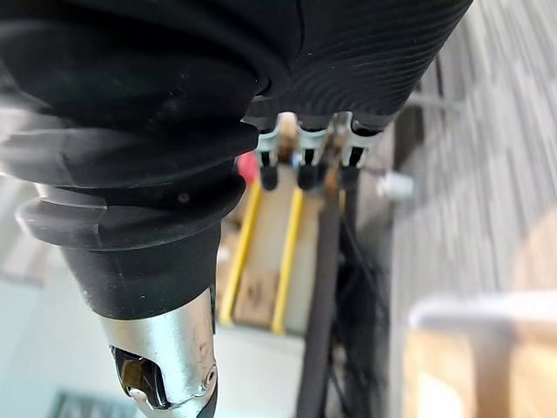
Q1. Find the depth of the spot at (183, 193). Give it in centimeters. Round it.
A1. 6 centimeters

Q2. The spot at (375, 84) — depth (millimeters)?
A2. 70 millimeters

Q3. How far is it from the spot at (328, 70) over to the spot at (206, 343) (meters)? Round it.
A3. 0.09 meters

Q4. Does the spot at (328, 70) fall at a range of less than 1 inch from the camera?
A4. No

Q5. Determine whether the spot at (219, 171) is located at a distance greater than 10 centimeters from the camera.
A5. No

